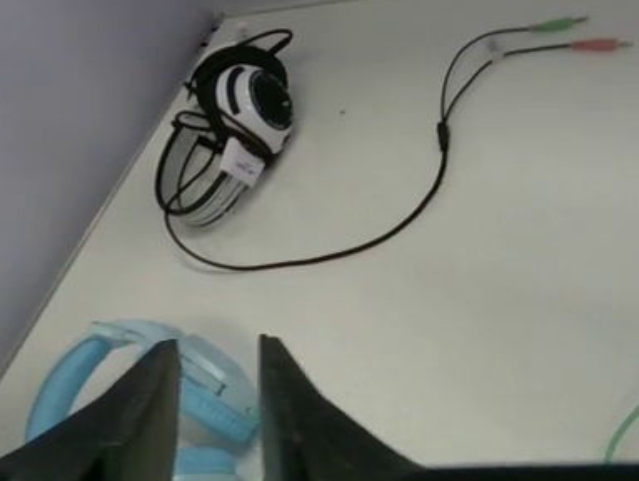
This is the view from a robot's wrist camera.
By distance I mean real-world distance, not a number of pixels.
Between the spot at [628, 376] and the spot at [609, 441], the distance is 4.2 cm.
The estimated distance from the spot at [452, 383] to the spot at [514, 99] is 25.5 cm.
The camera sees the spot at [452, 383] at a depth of 46.9 cm.
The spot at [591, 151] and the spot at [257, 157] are 30.0 cm apart.
